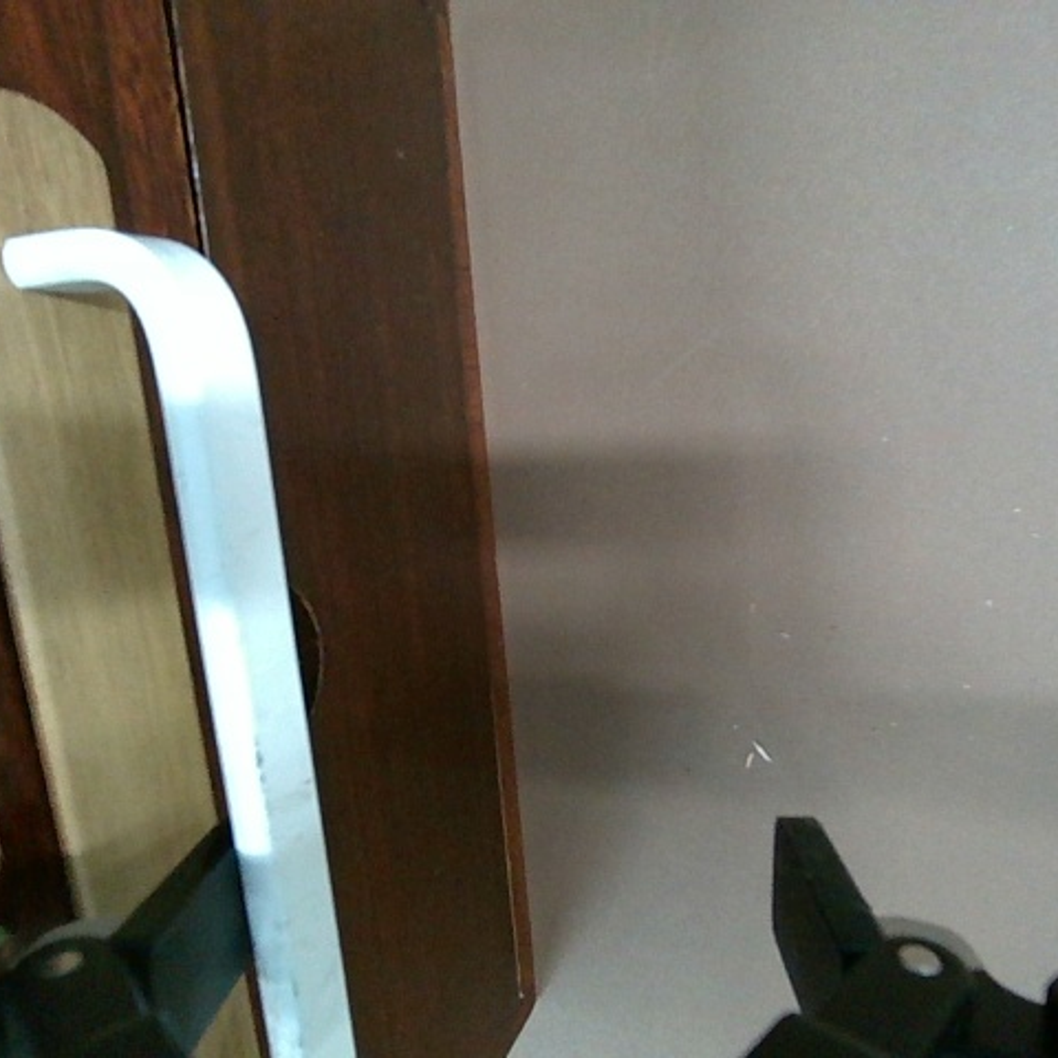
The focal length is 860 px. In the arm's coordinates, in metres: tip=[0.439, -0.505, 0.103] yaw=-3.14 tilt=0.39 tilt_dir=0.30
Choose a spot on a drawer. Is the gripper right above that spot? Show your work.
Drawer: at (29, 554)
Spot straight below the gripper: (675, 666)
Offset right in the image ~ -0.058 m
Offset up in the image ~ 0.067 m
Image right, in the arm's axes = (cos(yaw), sin(yaw)) = (cos(-3.14), sin(-3.14)) = (-1.000, -0.002)
Image up, in the arm's axes = (-sin(yaw), cos(yaw)) = (0.002, -1.000)
Move = offset right * image right + offset up * image up = -0.058 * (-1.000, -0.002) + 0.067 * (0.002, -1.000) = (0.058, -0.067) m
New position = tip + move = (0.439, -0.505) + (0.058, -0.067) = (0.497, -0.572) m
Length of the move = sqrt(0.058**2 + (-0.067)**2) = 0.089 m
Lined up (within 0.02 m)? 0.089 >= 0.02, so no
